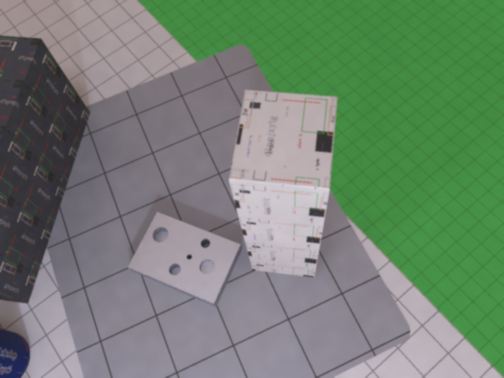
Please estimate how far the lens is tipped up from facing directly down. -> 25 degrees.
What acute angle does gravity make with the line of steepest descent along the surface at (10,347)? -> 0 degrees.
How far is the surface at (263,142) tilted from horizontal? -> 0 degrees.
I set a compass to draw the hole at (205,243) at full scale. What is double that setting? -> 0.01 meters.
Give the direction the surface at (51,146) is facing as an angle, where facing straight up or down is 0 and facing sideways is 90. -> 90 degrees.
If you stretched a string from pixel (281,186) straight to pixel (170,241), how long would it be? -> 0.23 meters.
